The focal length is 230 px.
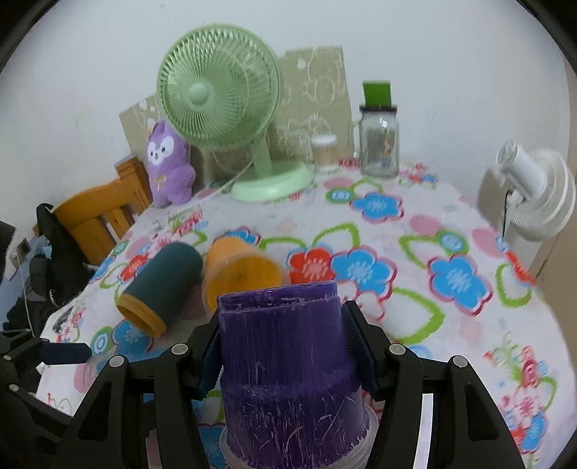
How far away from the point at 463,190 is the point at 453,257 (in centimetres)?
50.4

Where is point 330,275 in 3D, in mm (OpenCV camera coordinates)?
(45, 43, 232)

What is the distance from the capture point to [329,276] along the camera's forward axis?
23.1 centimetres

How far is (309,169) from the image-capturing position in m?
0.487

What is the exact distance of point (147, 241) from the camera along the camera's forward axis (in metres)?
0.379

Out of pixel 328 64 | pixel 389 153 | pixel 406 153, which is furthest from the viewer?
pixel 406 153

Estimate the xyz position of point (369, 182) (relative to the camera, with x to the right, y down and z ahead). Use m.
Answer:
(0.152, -0.100, 0.399)

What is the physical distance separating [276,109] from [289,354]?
1.019 feet

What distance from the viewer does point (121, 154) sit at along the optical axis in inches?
19.96

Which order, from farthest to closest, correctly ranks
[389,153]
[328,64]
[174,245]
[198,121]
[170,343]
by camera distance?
[328,64] > [389,153] > [198,121] > [174,245] > [170,343]

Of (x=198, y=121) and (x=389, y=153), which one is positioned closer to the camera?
(x=198, y=121)

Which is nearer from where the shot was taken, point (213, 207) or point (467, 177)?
point (213, 207)

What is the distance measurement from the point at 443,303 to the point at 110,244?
982mm

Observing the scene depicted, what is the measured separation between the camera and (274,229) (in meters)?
0.324

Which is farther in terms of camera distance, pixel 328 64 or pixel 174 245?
pixel 328 64

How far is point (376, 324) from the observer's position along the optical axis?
174 mm

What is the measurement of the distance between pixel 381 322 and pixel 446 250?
135mm

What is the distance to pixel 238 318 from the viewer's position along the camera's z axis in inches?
2.98

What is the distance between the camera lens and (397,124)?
0.344m

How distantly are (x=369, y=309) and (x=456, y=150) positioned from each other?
57.7 centimetres

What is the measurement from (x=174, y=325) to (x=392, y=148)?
1.421ft

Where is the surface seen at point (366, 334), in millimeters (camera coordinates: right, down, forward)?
(32, 40, 81)

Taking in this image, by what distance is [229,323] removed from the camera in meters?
0.078
